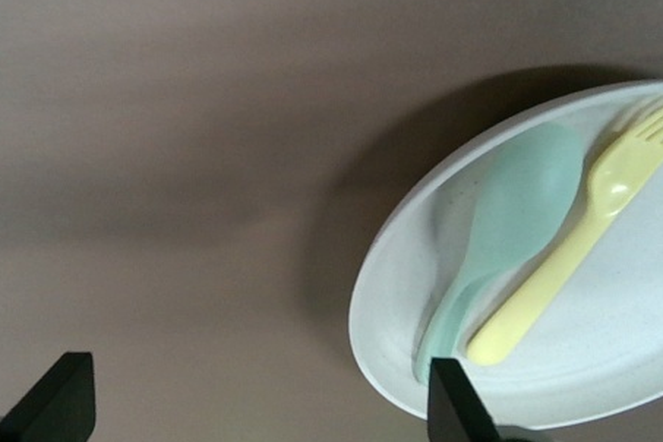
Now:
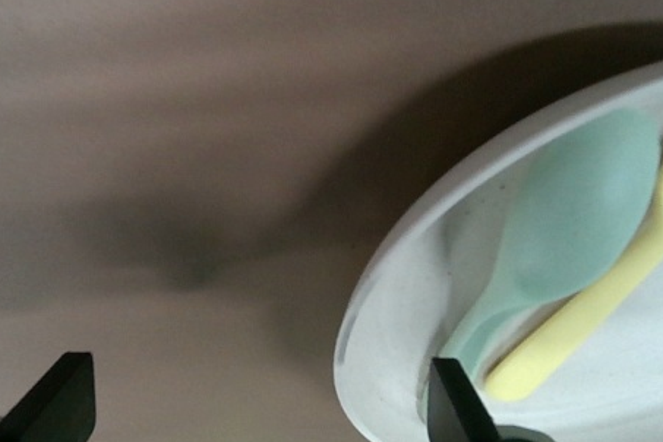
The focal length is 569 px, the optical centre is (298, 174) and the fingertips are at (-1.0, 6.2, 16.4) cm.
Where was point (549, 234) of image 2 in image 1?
[507, 216]
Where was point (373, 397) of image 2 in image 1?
[378, 355]
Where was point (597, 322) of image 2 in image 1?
[552, 297]
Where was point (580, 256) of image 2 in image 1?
[528, 235]
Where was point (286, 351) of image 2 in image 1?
[303, 310]
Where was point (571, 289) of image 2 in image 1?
[524, 261]
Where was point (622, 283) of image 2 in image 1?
[567, 262]
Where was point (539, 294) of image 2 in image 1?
[502, 266]
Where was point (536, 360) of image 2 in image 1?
[506, 331]
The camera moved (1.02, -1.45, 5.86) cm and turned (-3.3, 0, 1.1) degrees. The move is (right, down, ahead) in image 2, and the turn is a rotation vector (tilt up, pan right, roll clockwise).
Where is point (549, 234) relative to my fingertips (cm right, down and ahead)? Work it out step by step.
Match in image 1: (507, 216)
Lens distortion: small
Corrected for the turn = (507, 216) rotated by (3.3, 0, -1.1) degrees = (507, 179)
Shift in y = 179 - 234 = -55 px
Pixels from centre = 179 - 174 = 5 px
Depth = (focal length × move down - pixels from centre × move ahead) / shift = (569 × (-1.45) - 5 × 5.86) / (-55) = (-825.05 - 29.3) / (-55) = -854.35 / (-55) = 15.5 cm
Right of the camera = (x - centre x) × depth / focal length = (549 - 298) × 15.5 / 569 = 6.8 cm
Down from the camera = (y - centre y) × depth / focal length = (234 - 174) × 15.5 / 569 = 1.6 cm
Offset = (right, down, depth) - fingertips = (6.8, 1.6, 15.5) - (-1.0, 6.2, 16.4) = (7.8, -4.6, -0.9) cm
If I closed now, would that point be between the fingertips? no
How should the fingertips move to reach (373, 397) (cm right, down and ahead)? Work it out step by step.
Match in image 1: (378, 355)
Lens distortion: small
Corrected for the turn = (378, 355) rotated by (3.3, 0, -1.1) degrees = (380, 318)
Shift in y = 318 - 397 = -79 px
Pixels from centre = 318 - 174 = 144 px
Depth = (focal length × move down - pixels from centre × move ahead) / shift = (569 × (-1.45) - 144 × 5.86) / (-79) = (-825.05 - 843.84) / (-79) = -1668.89 / (-79) = 21.1 cm
Right of the camera = (x - centre x) × depth / focal length = (373 - 298) × 21.1 / 569 = 2.8 cm
Down from the camera = (y - centre y) × depth / focal length = (397 - 174) × 21.1 / 569 = 8.3 cm
Offset = (right, down, depth) - fingertips = (2.8, 8.3, 21.1) - (-1.0, 6.2, 16.4) = (3.8, 2.1, 4.7) cm
If I closed now, would that point be between the fingertips? no
